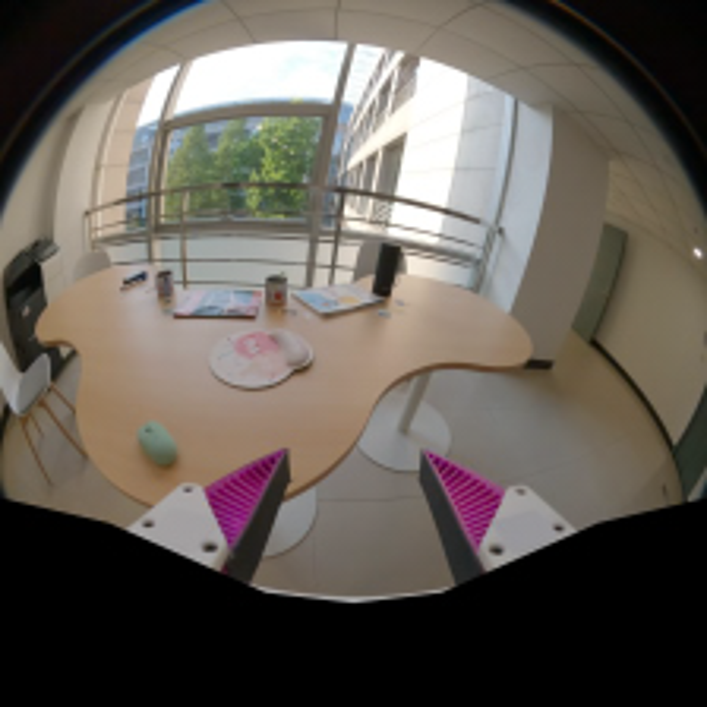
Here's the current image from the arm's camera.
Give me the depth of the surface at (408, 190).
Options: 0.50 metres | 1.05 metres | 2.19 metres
2.19 metres
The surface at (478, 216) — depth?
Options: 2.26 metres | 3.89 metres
2.26 metres
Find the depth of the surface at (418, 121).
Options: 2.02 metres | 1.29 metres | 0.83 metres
2.02 metres
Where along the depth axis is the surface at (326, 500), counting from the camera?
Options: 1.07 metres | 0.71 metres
1.07 metres
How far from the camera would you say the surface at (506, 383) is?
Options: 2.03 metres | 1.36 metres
2.03 metres
